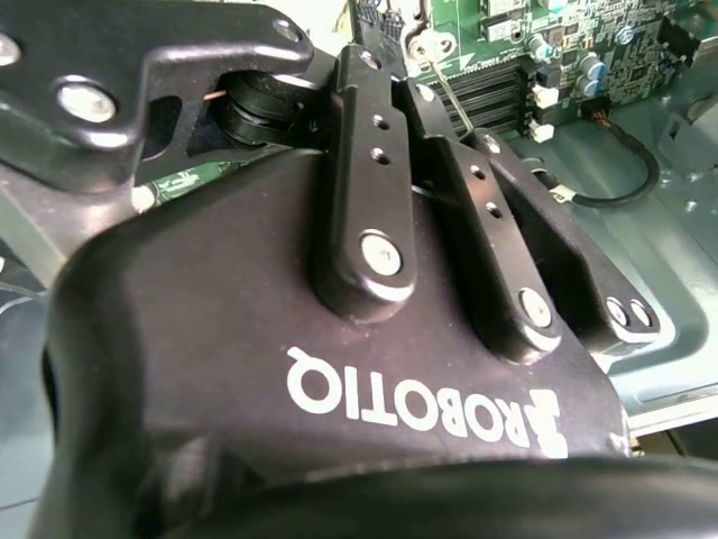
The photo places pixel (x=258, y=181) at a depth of 83mm.
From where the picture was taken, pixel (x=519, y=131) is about 222mm away.
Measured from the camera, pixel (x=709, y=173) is 179mm away.
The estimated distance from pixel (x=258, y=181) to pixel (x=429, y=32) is 136mm.
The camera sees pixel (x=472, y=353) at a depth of 82mm.
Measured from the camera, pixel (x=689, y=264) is 178mm away.
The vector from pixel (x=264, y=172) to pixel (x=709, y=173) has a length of 188mm.
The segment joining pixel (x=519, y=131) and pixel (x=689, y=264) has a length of 96mm.
